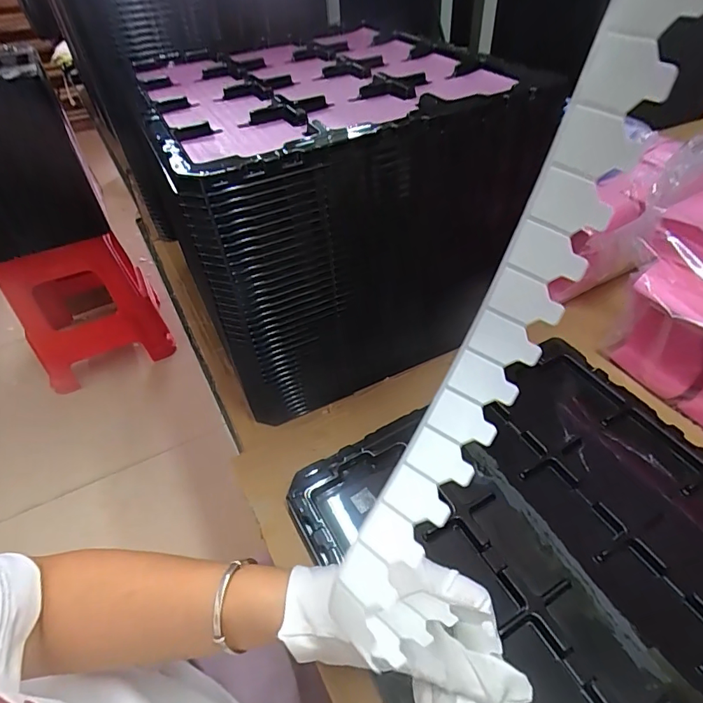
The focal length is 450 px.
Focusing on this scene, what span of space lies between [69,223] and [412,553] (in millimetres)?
1339

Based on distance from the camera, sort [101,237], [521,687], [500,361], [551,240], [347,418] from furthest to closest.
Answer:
[101,237] > [347,418] > [521,687] > [500,361] > [551,240]

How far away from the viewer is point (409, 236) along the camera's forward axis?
44.5 cm

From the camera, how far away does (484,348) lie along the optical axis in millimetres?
200

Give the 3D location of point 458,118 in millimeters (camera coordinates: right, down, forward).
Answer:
(81, -177, 346)

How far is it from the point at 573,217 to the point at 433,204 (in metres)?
0.26

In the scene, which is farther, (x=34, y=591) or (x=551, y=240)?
(x=34, y=591)

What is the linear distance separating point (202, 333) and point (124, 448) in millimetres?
1065

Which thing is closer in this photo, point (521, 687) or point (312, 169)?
point (521, 687)

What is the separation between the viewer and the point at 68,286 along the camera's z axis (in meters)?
1.58

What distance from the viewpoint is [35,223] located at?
46.18 inches

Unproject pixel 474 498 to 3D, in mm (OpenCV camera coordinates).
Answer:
(102, 122, 377)

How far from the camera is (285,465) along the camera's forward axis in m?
0.45

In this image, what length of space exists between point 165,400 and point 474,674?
1.44m

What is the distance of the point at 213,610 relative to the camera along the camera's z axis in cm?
30.6

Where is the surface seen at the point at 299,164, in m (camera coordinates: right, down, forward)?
(-0.036, -0.128, 0.312)

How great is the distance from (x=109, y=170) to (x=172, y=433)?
1.25 m

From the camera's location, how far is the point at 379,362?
0.60 m

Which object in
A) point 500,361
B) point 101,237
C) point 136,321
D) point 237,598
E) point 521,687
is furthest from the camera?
point 136,321

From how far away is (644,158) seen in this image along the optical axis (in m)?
0.58

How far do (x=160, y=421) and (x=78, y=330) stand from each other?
400 mm

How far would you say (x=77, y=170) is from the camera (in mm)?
1189
